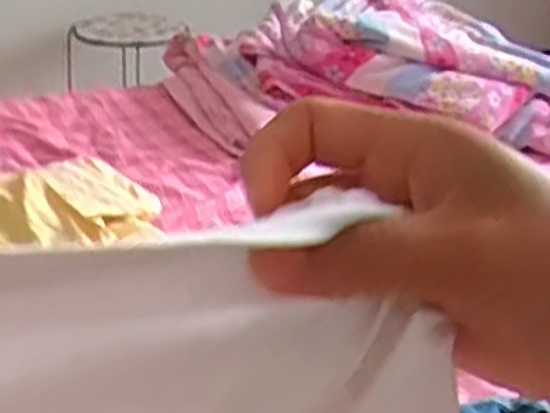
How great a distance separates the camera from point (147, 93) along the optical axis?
1.714 meters

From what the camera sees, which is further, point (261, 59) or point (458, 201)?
point (261, 59)

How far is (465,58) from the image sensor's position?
164.6cm

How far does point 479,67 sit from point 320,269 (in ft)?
4.759

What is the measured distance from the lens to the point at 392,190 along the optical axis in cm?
26.0

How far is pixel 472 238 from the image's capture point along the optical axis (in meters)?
0.229

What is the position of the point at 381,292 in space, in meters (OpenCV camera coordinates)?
(0.028, 0.022, 0.237)

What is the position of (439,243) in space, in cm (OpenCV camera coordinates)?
(4.2, 0.9, 23.0)

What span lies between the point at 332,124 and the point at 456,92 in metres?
1.373

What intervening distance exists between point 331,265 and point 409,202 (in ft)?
0.117

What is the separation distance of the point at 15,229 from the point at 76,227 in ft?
0.222

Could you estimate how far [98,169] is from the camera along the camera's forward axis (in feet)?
4.094

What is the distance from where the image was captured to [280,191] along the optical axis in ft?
0.871

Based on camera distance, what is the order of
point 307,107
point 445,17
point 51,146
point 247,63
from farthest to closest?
1. point 445,17
2. point 247,63
3. point 51,146
4. point 307,107

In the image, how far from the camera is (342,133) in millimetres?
266

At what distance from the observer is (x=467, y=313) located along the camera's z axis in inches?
9.35

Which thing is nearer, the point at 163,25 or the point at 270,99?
the point at 270,99

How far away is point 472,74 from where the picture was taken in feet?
5.297

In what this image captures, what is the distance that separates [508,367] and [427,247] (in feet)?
0.165

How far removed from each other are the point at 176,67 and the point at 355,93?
40.2 cm

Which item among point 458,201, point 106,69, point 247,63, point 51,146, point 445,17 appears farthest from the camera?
point 106,69

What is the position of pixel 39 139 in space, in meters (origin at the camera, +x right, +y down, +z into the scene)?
(-0.384, -0.110, 1.515)
